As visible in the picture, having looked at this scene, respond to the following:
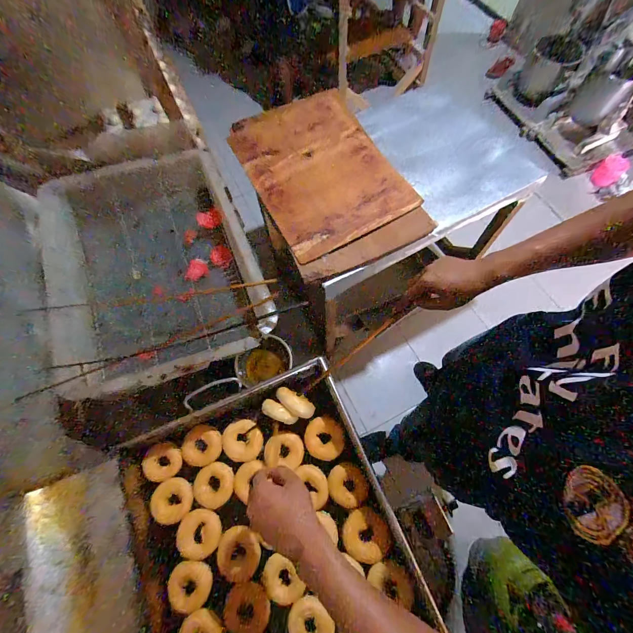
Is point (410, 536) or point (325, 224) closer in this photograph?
point (410, 536)

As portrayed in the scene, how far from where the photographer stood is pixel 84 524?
591mm

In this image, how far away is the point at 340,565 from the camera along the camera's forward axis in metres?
0.614

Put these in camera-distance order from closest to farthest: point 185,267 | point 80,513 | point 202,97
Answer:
point 80,513
point 185,267
point 202,97

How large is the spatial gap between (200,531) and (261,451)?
201mm

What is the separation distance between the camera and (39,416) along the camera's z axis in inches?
24.40

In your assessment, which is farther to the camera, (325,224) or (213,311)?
(325,224)

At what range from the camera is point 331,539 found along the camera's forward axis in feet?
2.089

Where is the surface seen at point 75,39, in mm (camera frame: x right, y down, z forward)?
(-607, -697, 765)

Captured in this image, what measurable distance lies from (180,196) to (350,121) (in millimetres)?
627

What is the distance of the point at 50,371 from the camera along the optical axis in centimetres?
65.3

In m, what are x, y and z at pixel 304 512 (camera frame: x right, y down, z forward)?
(-0.026, 0.427, 0.662)

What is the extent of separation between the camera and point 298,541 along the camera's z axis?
2.111ft

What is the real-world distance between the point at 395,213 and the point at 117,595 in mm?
1109

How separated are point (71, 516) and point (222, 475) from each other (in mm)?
280

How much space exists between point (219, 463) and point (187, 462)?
73 millimetres

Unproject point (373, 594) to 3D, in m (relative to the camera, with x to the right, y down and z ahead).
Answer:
(0.109, 0.528, 0.576)

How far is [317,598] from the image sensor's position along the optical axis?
1.953 ft

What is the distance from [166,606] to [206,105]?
142.8cm

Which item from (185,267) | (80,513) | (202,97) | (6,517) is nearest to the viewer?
(6,517)

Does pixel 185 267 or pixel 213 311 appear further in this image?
pixel 185 267

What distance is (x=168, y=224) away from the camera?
898 mm

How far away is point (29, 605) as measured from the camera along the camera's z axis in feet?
1.633
